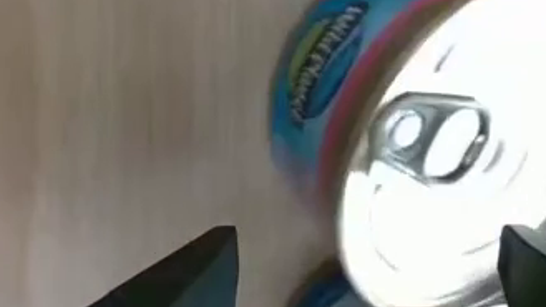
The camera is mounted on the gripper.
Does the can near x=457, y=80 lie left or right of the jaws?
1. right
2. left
1

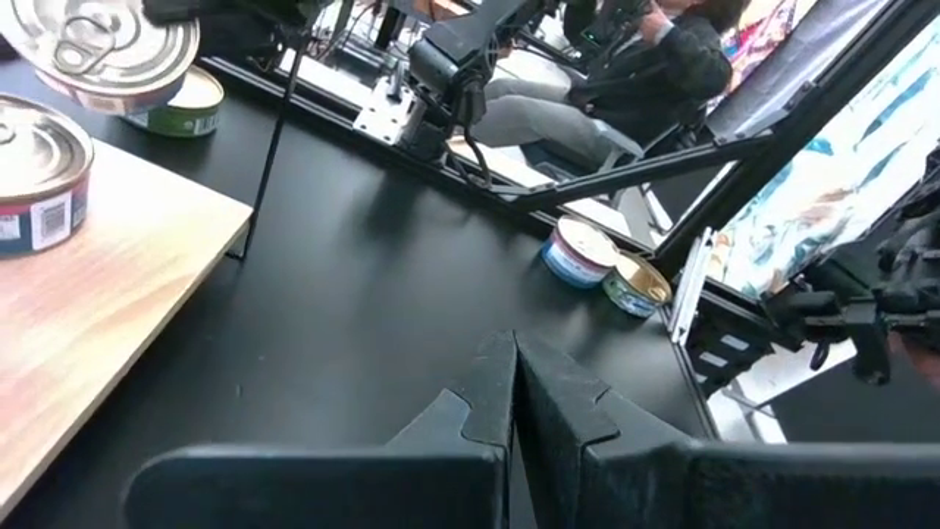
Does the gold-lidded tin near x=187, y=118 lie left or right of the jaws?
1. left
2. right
1

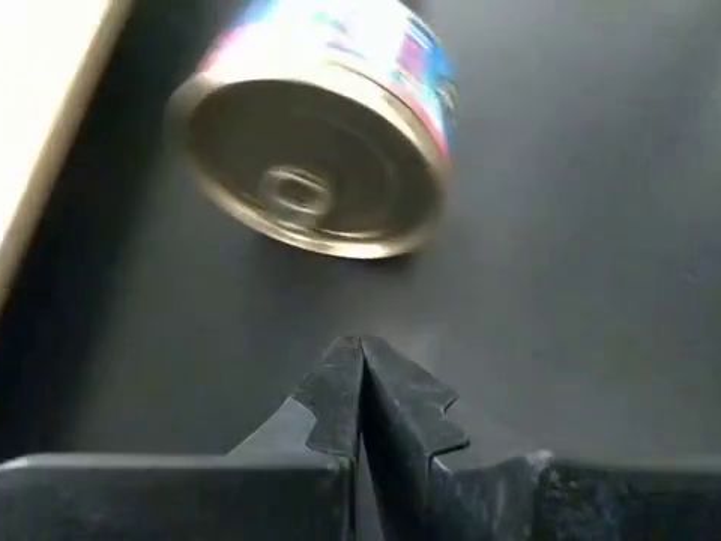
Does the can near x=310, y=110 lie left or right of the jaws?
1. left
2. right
1

